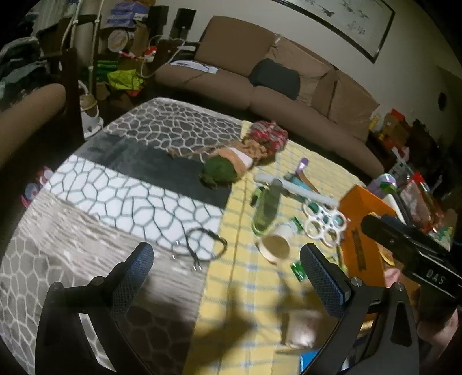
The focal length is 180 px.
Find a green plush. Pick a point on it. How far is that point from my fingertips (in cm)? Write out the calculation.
Where the fingertips would meet: pixel (226, 238), depth ~ 13.1 cm
Green plush: pixel (219, 170), depth ~ 30.7 cm
Forward = object depth - fingertip depth = 30.7 - 13.1 = 17.6 cm
Right of the fingertips ~ -1.4 cm
Down from the fingertips ~ -7.3 cm
Distance = sqrt(forward**2 + right**2 + down**2) = sqrt(17.6**2 + (-1.4)**2 + (-7.3)**2) = 19.1 cm
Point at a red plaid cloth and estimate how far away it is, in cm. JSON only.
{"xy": [268, 134], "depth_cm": 38.0}
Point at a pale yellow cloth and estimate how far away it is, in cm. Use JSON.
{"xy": [238, 340], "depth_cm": 16.1}
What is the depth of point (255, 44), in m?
1.067
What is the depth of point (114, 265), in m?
0.178
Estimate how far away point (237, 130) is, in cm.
49.9
